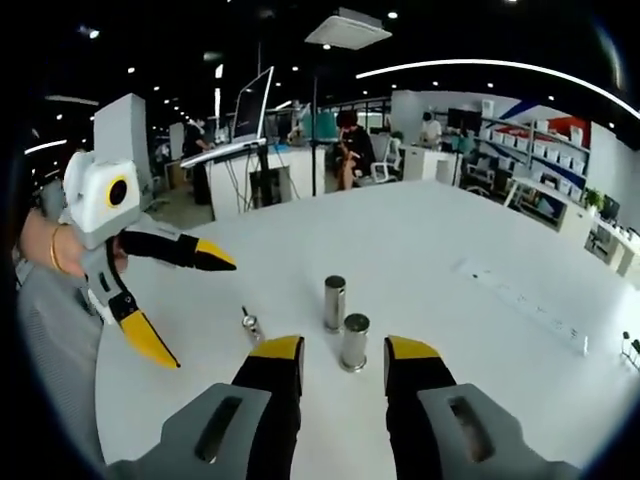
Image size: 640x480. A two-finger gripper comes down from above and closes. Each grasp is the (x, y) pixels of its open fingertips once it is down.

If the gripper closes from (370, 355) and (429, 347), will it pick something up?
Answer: No

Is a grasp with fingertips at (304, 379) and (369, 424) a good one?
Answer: No

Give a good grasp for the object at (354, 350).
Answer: [[328, 336], [380, 353]]

